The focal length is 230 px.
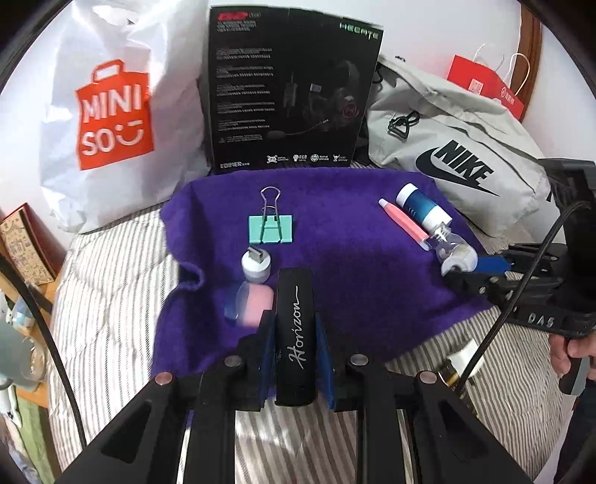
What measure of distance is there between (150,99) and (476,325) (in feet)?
1.30

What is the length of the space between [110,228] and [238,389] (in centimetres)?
27.9

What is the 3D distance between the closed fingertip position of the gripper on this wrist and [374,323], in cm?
8.9

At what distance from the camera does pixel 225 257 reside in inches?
8.14

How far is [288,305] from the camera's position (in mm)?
121

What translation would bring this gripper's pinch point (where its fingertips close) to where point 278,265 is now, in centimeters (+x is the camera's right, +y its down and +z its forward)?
(-1.4, -2.8, 7.7)

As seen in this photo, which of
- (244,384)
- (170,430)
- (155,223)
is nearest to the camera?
(170,430)

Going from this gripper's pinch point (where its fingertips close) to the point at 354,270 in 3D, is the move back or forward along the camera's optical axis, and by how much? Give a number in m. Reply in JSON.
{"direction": "forward", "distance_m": 0.083}

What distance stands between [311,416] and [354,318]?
8.8cm

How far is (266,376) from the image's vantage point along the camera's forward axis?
80 millimetres

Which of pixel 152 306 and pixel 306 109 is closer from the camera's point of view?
pixel 152 306

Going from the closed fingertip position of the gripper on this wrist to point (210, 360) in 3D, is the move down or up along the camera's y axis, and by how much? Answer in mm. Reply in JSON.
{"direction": "down", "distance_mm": 31}

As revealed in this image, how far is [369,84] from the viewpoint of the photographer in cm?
22.8

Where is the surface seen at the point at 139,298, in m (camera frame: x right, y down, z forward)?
(-0.145, 0.038, 0.177)

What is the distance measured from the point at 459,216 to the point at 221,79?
339mm

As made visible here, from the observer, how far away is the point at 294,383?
99 mm

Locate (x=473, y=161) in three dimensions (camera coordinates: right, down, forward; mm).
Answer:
(260, -141, 234)

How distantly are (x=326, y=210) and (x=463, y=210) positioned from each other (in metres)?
0.24

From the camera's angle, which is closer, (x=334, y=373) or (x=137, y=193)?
(x=334, y=373)

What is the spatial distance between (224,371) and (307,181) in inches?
9.07

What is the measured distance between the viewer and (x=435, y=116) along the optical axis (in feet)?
0.83

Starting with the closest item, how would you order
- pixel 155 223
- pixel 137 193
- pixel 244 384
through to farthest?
1. pixel 244 384
2. pixel 137 193
3. pixel 155 223

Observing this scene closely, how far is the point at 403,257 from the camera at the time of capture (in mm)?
231

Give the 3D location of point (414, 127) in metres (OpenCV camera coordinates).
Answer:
(0.178, -0.195, 0.266)

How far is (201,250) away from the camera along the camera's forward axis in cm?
19.0

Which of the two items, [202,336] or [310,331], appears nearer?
[310,331]

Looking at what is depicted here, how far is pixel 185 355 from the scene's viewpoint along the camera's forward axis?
120 millimetres
